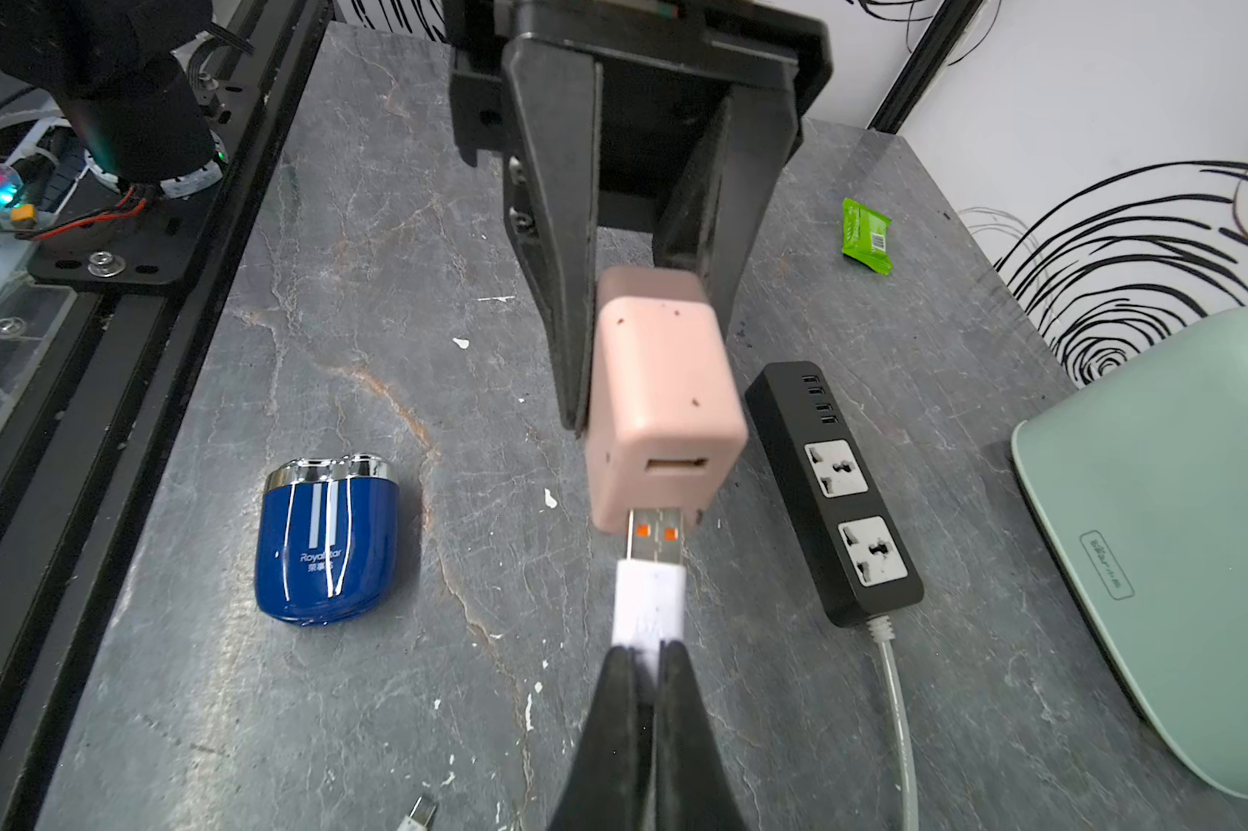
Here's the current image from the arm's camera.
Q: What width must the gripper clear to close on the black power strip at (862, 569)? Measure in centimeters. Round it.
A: Probably around 6 cm.
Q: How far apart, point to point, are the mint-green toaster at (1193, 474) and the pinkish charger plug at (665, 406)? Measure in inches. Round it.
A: approx 14 in
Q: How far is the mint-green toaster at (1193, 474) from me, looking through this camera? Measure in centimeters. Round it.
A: That's 28 cm.
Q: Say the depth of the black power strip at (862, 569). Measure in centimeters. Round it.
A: The depth is 29 cm.
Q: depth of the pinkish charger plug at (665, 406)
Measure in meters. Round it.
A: About 0.09 m.
